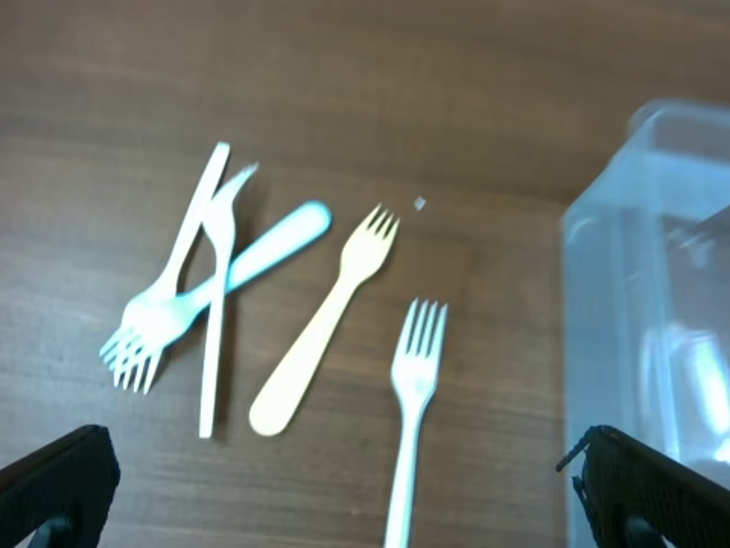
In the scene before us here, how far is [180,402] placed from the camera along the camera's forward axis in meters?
0.27

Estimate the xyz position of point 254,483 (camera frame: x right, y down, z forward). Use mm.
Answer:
(-59, 112, 262)

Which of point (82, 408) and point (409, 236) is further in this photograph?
point (409, 236)

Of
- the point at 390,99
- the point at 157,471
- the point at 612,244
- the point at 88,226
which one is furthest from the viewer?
the point at 390,99

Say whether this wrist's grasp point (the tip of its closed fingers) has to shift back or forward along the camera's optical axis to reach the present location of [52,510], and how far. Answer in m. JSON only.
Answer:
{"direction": "back", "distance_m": 0.020}

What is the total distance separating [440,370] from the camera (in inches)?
11.78

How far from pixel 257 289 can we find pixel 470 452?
158 mm

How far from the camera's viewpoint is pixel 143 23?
36.8cm

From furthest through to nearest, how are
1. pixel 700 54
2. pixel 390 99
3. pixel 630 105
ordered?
pixel 700 54 > pixel 630 105 > pixel 390 99

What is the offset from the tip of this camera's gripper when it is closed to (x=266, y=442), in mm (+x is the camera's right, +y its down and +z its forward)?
(-51, 59, 176)

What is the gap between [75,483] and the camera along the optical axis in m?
0.08

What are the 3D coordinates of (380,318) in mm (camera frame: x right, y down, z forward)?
(10, 28, 306)

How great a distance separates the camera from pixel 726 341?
332 millimetres

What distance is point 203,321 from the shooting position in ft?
0.95

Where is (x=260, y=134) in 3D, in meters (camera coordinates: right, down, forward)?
(-0.073, -0.098, 0.345)

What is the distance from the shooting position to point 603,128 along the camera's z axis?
38.7cm

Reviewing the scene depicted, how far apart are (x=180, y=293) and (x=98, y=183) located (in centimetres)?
9.6

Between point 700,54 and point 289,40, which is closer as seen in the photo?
point 289,40

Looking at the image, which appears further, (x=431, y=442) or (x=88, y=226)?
(x=88, y=226)

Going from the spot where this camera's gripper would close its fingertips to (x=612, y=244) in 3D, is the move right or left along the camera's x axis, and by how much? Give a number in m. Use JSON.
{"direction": "right", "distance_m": 0.141}

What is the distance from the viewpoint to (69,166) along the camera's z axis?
316 mm

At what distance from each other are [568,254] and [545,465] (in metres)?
0.14

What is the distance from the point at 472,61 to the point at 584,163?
0.393 feet

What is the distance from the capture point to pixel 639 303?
0.795 ft

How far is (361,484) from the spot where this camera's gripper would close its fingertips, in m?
0.19

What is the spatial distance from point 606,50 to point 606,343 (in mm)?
282

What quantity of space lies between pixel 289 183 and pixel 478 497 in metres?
0.23
